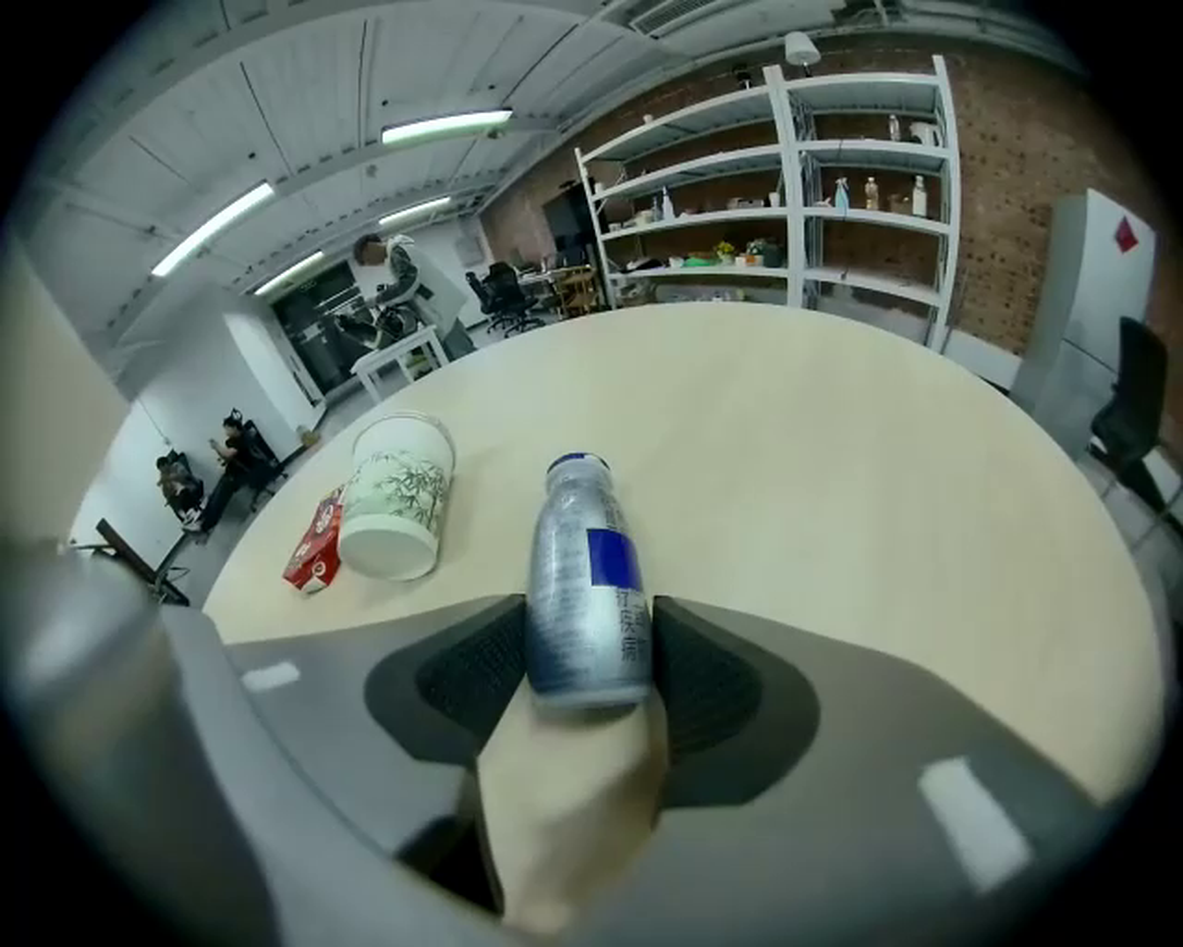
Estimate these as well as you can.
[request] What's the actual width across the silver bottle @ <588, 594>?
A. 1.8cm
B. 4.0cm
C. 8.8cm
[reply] B. 4.0cm
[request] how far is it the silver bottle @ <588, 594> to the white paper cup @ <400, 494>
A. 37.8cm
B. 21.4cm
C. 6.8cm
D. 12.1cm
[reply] D. 12.1cm
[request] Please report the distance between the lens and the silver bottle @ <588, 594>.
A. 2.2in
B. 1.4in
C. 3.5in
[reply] C. 3.5in
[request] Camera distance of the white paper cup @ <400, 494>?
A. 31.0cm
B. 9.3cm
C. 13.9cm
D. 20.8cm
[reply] C. 13.9cm
